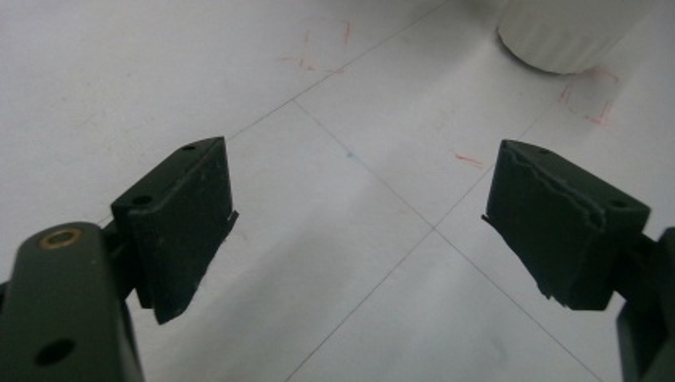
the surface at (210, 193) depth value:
9.0 cm
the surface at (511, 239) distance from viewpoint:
9.2 cm
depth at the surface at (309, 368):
11.8 cm
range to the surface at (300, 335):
12.3 cm
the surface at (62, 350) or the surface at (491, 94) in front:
The surface at (62, 350)
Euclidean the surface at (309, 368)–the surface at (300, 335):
1.1 cm
